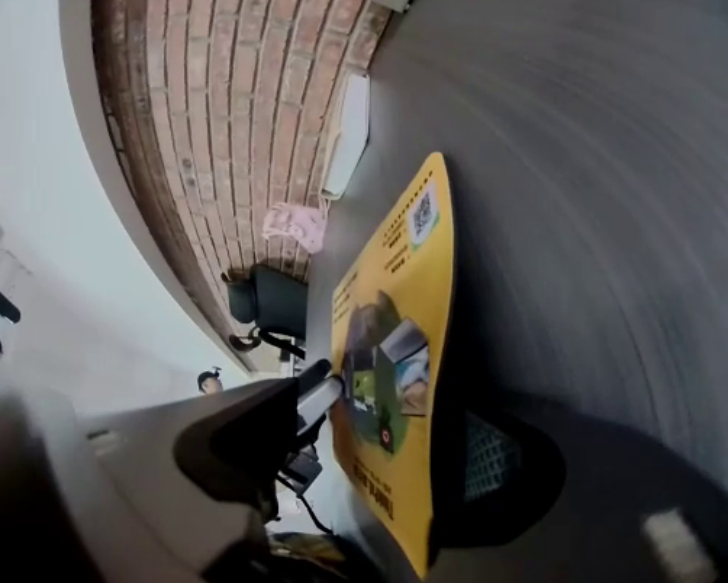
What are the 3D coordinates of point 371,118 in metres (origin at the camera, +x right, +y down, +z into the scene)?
(0.012, -0.259, 0.272)

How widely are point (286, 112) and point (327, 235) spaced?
1.060 feet

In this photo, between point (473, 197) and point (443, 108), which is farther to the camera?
point (443, 108)

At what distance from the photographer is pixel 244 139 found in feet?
1.50

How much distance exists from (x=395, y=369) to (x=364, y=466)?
0.11 meters

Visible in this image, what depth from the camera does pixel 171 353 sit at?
2.16 metres

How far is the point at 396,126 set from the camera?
18.5cm

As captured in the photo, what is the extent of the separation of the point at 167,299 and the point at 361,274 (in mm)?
1241

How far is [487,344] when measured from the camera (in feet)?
0.28

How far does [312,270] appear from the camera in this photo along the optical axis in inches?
29.53

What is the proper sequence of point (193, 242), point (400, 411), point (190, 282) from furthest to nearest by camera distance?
point (190, 282) → point (193, 242) → point (400, 411)

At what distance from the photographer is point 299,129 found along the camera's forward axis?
0.46 m

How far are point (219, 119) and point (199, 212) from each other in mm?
370

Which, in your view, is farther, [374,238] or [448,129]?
[374,238]

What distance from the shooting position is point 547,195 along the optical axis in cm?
5.7

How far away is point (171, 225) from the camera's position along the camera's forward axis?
675 millimetres

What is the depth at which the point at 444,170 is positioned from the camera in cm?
10.8

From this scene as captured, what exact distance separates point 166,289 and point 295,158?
2.934 ft

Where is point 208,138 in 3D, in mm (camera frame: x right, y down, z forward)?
(-418, -402, 431)

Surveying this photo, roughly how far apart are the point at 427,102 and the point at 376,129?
0.14m

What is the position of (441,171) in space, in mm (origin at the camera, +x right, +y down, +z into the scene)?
(45, -68, 111)

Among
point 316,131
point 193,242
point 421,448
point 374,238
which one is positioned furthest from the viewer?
point 193,242

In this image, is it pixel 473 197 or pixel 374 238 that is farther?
pixel 374 238
